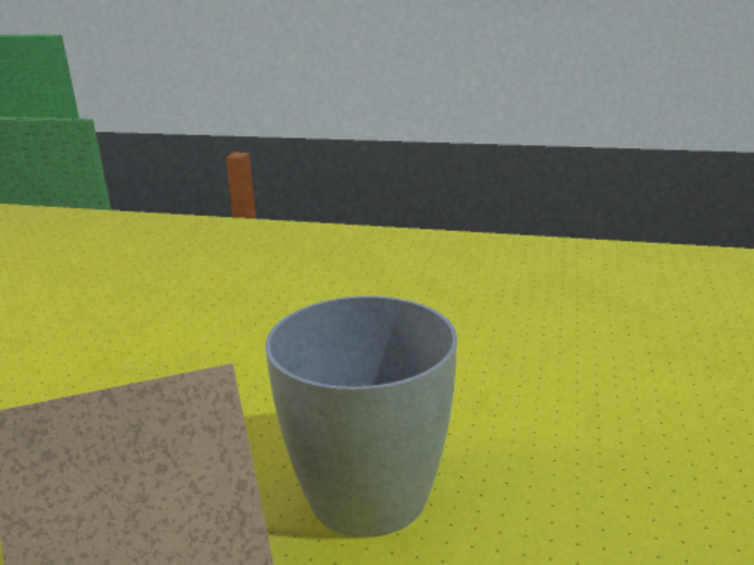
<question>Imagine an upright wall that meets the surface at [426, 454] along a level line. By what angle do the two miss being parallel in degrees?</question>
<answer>9</answer>
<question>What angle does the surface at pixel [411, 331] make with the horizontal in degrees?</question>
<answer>87</answer>
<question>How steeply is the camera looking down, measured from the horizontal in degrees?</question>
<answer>24</answer>
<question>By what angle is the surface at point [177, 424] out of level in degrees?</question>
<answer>51</answer>
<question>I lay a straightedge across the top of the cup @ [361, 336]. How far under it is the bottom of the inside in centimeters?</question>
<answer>8.9</answer>
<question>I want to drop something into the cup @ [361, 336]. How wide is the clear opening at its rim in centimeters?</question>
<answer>8.7</answer>
